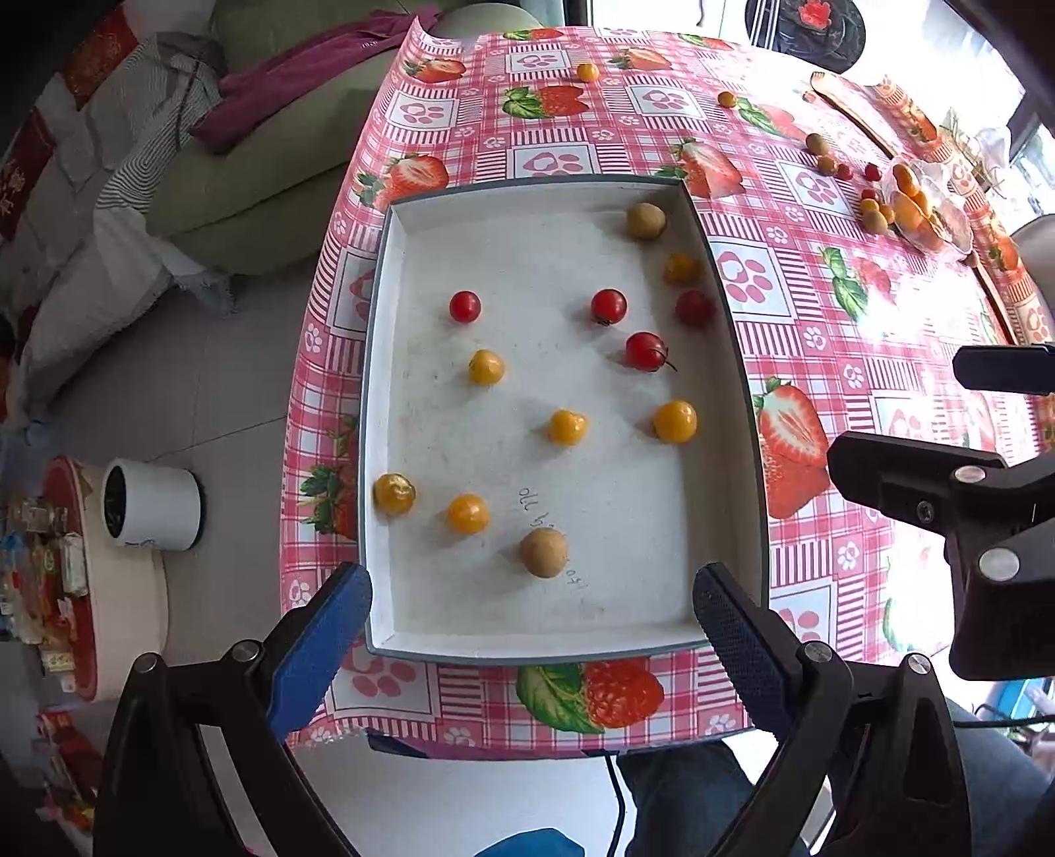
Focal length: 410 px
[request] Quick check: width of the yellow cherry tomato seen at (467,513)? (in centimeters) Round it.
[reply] 2 centimeters.
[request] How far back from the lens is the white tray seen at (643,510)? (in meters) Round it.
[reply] 0.22 meters.
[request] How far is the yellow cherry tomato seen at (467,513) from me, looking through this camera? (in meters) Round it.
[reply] 0.21 meters.
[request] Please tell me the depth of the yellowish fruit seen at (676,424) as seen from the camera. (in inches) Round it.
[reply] 8 inches.
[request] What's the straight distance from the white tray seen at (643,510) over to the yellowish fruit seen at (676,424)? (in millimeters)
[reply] 51 millimeters.
